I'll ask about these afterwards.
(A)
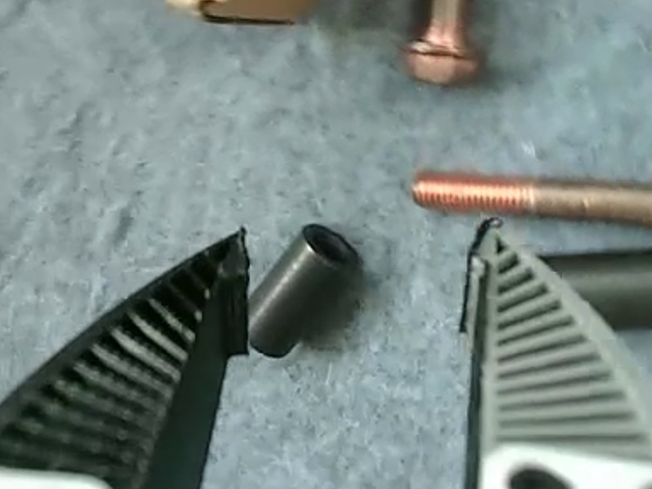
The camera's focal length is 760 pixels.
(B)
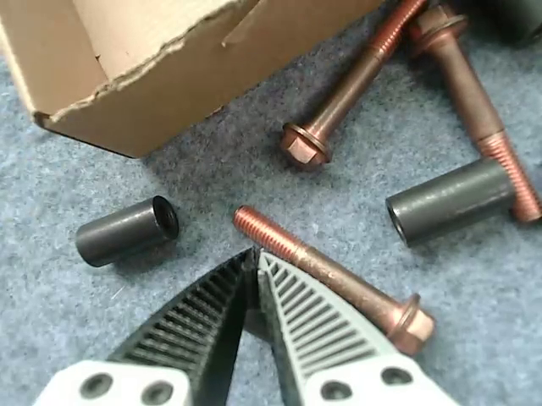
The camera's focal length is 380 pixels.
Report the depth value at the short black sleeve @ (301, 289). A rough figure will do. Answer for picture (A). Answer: 19 cm, roughly.
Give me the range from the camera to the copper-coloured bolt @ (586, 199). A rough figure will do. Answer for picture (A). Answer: 17 cm.
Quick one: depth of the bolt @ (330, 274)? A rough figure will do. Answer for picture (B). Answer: Its depth is about 13 cm.
